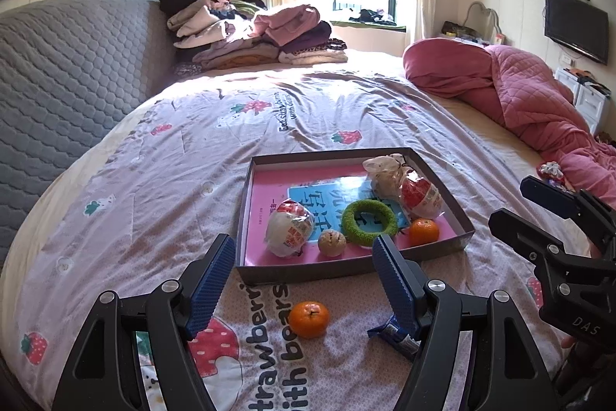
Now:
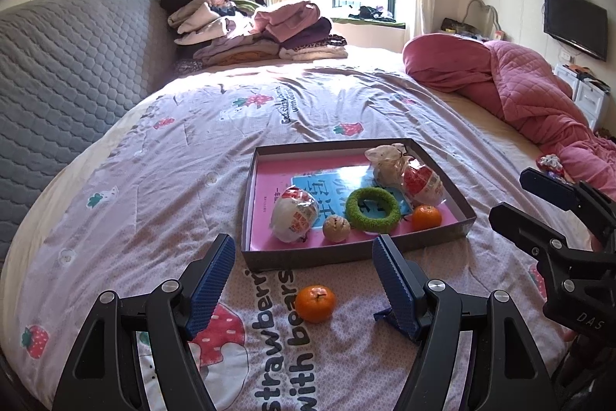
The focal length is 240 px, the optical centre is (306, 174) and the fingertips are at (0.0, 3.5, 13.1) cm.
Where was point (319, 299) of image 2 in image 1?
[312, 315]
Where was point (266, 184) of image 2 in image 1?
[262, 195]
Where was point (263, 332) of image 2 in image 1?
[256, 346]
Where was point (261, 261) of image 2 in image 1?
[256, 275]
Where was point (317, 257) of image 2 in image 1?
[312, 272]
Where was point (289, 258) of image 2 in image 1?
[284, 273]
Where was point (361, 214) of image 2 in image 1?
[357, 227]
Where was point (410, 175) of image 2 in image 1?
[408, 188]
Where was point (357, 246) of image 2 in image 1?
[352, 261]
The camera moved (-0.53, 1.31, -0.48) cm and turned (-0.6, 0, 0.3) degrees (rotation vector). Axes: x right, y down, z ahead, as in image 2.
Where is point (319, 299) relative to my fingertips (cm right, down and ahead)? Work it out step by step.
Same point in image 1: (312, 315)
Lens distortion: too large to triangulate
Depth: about 19.8 cm
Right of the camera: about 1.2 cm
Down from the camera: about 11.4 cm
Offset = (right, down, depth) - fingertips = (1.2, 11.4, 19.8) - (0.0, 3.5, 13.1) = (1.2, 7.9, 6.7) cm
Would closing now pinch that exact spot? no
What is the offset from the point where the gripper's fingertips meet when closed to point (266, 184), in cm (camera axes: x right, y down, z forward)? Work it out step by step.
Same point in image 1: (262, 195)
Lens distortion: small
Without the rotation = (262, 195) rotated by (0.6, 0, -0.3) degrees = (262, 193)
Disparity in y = 193 - 184 = 9 px, too small to triangulate
Depth: about 37.4 cm
Right of the camera = (x - centre x) * depth / focal length = (266 - 306) * 37.4 / 240 = -6.2 cm
Down from the camera = (y - centre y) * depth / focal length = (184 - 174) * 37.4 / 240 = 1.6 cm
Offset = (right, down, depth) - fingertips = (-6.2, 1.6, 37.4) - (0.0, 3.5, 13.1) = (-6.2, -1.9, 24.3) cm
Would closing now pinch that exact spot? no
